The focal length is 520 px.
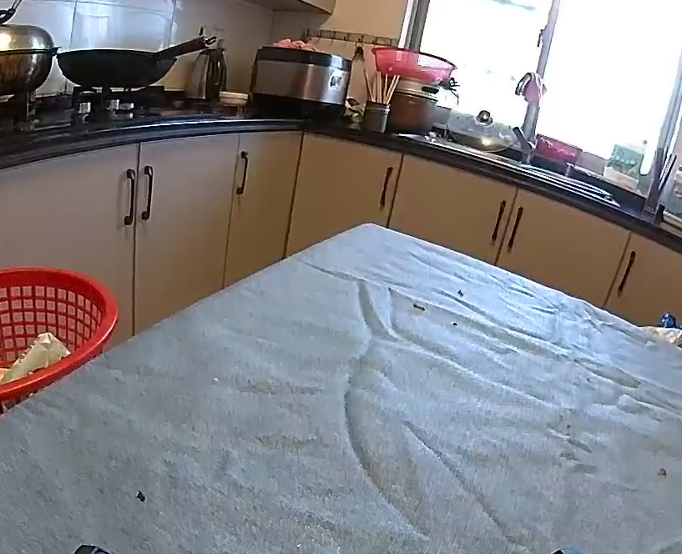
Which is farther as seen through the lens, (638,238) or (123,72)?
(638,238)

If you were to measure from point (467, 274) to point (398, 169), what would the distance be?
105.5 centimetres

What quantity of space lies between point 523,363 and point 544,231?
45.98 inches

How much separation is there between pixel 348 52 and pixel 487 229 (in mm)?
1094

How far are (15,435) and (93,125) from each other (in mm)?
919

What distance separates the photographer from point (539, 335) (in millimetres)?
498

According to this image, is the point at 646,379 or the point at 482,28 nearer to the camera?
the point at 646,379

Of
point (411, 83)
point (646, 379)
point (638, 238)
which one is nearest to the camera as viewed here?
point (646, 379)

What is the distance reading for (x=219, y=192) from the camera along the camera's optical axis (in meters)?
1.395

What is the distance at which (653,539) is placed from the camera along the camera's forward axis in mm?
244

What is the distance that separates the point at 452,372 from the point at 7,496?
0.313 m

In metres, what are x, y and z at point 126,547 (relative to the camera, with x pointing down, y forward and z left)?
(0.109, 0.179, 0.091)

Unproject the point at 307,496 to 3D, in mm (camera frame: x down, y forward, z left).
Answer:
(107, 234, 16)

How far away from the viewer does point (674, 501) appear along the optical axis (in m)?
0.282

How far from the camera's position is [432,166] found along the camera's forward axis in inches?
62.12

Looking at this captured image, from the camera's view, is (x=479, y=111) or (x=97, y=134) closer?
(x=97, y=134)

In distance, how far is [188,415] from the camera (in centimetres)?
27.1

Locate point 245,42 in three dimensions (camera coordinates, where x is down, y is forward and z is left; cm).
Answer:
(-106.3, 208.8, 40.0)

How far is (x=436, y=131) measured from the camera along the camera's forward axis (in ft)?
6.710

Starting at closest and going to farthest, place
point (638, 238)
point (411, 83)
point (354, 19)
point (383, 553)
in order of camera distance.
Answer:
point (383, 553)
point (638, 238)
point (411, 83)
point (354, 19)

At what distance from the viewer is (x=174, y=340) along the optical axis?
0.339 metres

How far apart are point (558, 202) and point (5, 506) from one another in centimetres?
154.1

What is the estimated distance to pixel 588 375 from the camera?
0.434 m
